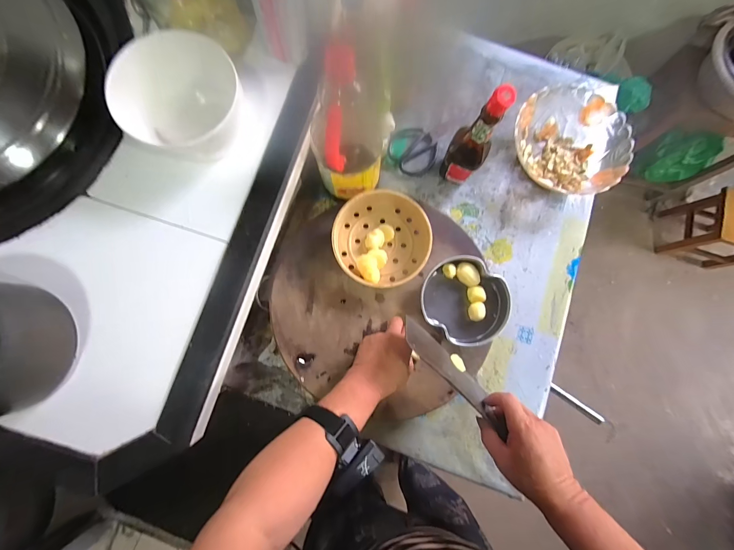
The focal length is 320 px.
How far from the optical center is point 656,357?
1.438 m

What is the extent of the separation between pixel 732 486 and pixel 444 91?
201.5cm

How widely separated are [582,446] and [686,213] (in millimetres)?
1115

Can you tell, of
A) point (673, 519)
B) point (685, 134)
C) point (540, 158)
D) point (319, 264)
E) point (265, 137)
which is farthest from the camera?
point (673, 519)

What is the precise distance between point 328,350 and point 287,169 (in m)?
0.289

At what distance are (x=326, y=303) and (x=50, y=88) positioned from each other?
487 millimetres

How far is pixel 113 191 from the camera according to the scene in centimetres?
43.5

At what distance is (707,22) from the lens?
3.063ft

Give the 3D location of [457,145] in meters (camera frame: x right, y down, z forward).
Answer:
(0.157, -0.224, 0.547)

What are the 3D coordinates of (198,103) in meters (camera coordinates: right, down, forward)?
(-0.239, -0.243, 0.447)

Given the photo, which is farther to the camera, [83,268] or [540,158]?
[540,158]

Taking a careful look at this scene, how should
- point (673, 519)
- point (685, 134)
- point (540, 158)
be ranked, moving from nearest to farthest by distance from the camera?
point (540, 158), point (685, 134), point (673, 519)

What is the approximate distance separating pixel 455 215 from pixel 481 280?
0.512 ft

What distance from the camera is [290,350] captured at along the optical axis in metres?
0.518

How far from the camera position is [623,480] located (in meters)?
1.341

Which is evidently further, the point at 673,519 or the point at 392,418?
the point at 673,519

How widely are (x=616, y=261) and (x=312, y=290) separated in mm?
1400

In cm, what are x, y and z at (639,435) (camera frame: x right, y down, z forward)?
(115.6, 68.2, 133.7)

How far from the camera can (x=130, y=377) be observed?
0.441 m

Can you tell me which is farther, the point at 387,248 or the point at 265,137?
the point at 387,248

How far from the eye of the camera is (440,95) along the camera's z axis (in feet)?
2.206

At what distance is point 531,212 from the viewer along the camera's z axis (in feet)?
2.068

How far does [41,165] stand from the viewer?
1.437 ft
